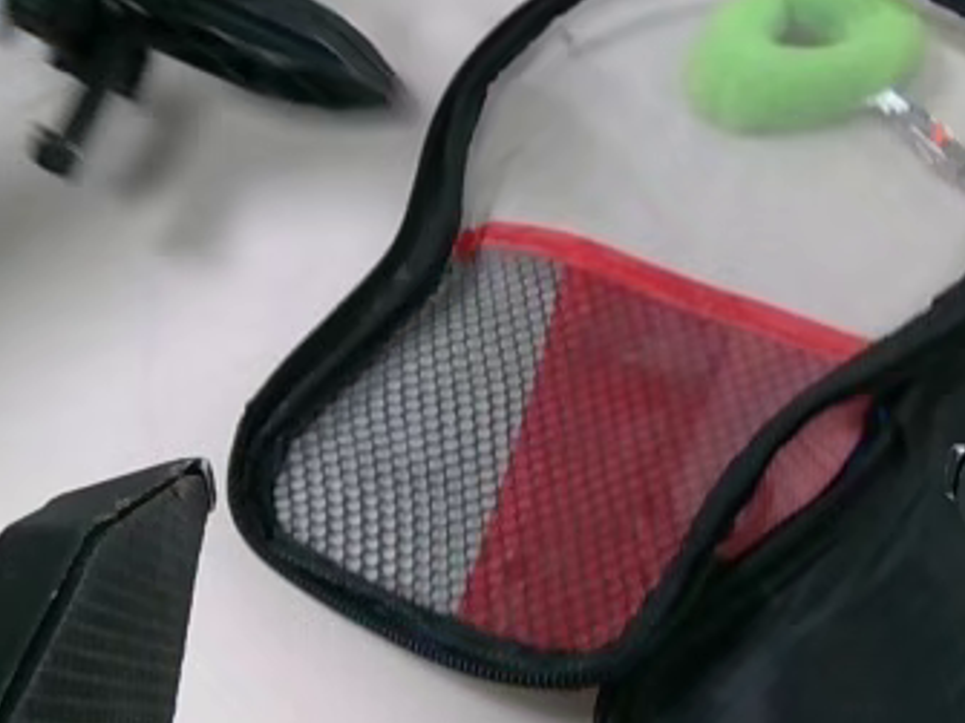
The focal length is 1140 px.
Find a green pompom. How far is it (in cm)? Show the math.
Location: (793, 56)
Opposite edges: (692, 51), (920, 51)
Span in the image = 920 - 692 = 228 px
Actual span ≈ 6.7 cm
Depth = focal length * actual span / span in the image = 1140 * 6.7 / 228 = 33.5 cm
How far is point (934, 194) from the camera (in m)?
0.32
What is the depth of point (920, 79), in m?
0.34
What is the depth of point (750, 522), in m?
0.25
